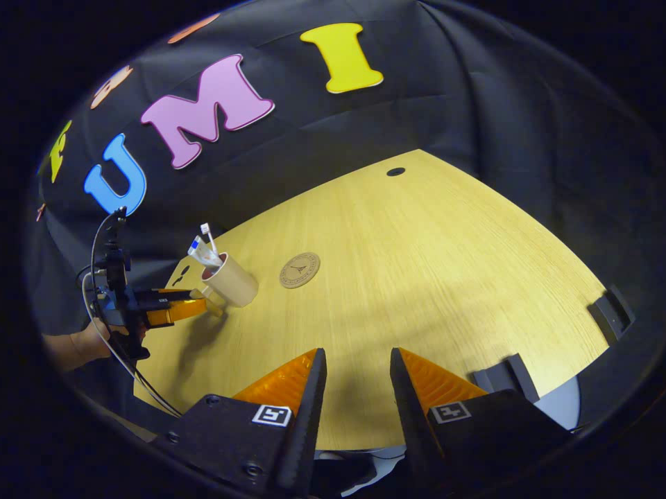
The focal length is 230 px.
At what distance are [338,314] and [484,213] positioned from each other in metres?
0.300

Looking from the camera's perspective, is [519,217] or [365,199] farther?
[365,199]

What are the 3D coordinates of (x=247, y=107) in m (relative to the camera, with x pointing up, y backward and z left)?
(0.422, -0.442, 0.235)

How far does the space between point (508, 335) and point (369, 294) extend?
0.624ft

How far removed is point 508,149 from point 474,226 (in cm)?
41.1

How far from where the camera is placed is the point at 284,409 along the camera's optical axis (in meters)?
0.066

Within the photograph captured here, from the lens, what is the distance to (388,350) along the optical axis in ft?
0.728

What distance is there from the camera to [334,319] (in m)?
0.291

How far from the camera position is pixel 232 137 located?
50.2cm

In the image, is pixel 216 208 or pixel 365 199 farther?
pixel 216 208

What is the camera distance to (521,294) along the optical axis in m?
0.185

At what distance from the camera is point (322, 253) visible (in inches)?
16.47

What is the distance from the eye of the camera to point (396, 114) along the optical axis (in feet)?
1.687

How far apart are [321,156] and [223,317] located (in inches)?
21.44

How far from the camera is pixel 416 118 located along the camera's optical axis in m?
0.522

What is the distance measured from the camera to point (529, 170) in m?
0.400

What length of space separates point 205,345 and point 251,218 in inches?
20.17

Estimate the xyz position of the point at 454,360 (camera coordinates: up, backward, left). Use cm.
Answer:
(-13.0, -17.7, -12.1)

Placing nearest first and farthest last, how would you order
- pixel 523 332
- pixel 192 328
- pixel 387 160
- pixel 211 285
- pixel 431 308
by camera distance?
pixel 523 332, pixel 431 308, pixel 211 285, pixel 192 328, pixel 387 160

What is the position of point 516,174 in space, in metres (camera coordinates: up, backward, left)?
(0.256, -0.447, -0.522)

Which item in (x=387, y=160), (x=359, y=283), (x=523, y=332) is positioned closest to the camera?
(x=523, y=332)

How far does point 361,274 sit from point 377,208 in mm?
191

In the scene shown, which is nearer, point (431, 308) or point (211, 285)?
point (431, 308)
